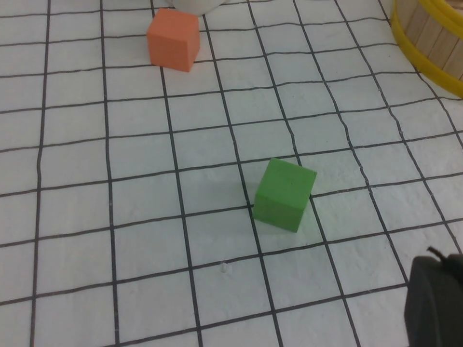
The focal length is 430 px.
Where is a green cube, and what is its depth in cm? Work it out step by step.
Pixel: (288, 181)
Edges: (272, 225), (293, 164)
Size in pixels = √((293 − 272)² + (225 − 164)²) = 65 px
Physical size ≈ 4.6 cm
Distance = focal length × physical size / size in pixels = 430 × 4.6 / 65 = 30.4 cm
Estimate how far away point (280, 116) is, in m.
0.37
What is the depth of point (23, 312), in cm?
26.3
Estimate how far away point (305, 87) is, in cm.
39.2
